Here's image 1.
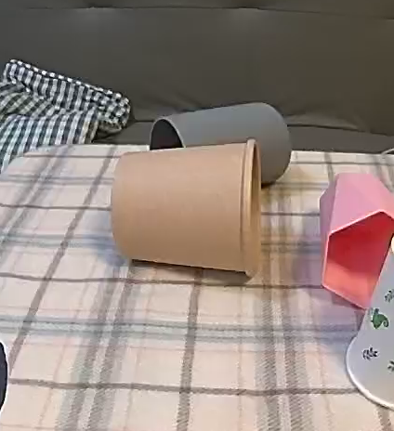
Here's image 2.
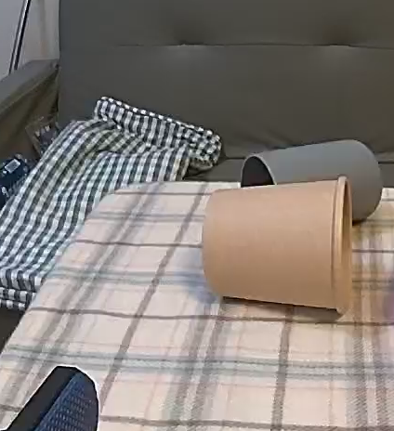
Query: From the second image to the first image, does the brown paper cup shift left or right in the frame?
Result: left
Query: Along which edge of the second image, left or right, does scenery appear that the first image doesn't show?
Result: left
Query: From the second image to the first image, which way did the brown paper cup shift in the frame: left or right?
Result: left
